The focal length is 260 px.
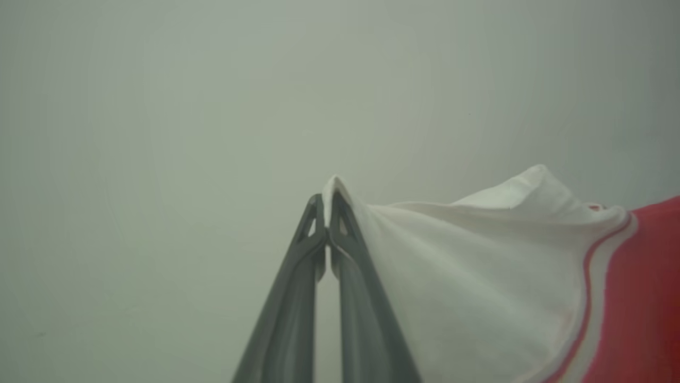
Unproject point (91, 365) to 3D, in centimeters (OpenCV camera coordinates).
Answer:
(-30.8, 22.8, 30.1)

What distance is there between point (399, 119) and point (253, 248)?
0.276 meters

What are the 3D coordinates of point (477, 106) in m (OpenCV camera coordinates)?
(0.215, -0.118, 0.402)

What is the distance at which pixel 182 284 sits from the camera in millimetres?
323

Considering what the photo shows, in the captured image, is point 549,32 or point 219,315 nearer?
point 219,315

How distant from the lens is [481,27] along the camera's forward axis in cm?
40.2

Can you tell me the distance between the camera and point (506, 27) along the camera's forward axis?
400 mm

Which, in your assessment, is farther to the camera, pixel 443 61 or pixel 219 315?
pixel 443 61

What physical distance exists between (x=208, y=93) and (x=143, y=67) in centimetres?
10.1

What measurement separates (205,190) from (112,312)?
0.169 m

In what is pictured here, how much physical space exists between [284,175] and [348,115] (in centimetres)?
12.8

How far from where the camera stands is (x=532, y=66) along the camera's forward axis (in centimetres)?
40.3

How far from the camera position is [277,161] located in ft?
1.207

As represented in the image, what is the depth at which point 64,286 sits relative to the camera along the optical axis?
1.023ft

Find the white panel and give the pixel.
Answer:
(467, 276)

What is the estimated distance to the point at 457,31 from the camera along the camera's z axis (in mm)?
403

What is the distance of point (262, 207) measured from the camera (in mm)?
357
